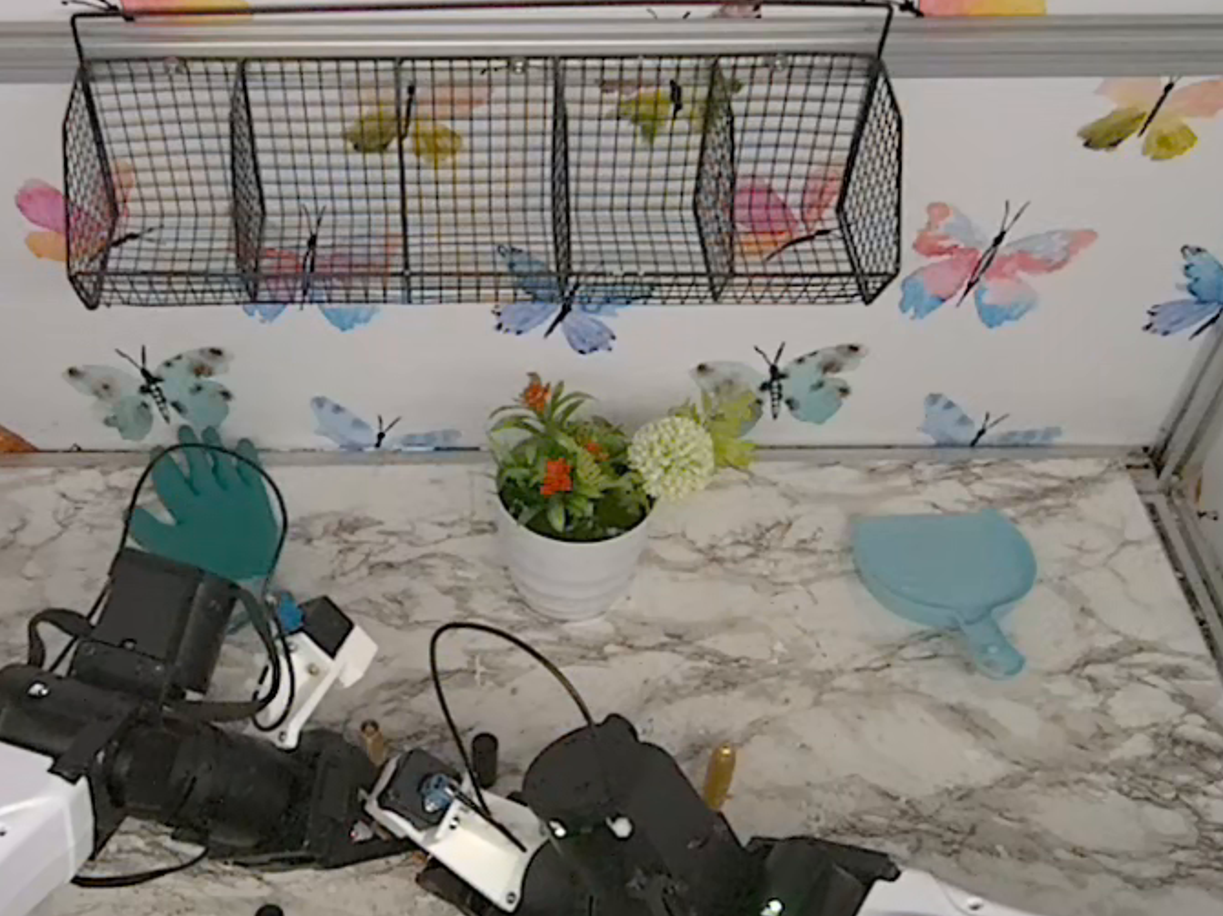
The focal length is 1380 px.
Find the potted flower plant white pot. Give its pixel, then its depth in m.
(577, 491), 1.005 m
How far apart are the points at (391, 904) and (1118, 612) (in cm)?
64.4
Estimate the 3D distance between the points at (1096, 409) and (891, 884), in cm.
82.3
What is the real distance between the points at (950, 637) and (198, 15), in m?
0.732
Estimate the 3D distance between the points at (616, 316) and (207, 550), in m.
0.401
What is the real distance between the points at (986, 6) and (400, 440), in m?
0.588
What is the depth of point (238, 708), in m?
0.714
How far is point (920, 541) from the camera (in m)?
1.176
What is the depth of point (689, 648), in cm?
110.0
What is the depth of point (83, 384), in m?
1.217
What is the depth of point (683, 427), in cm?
101.2
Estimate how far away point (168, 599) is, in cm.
65.5
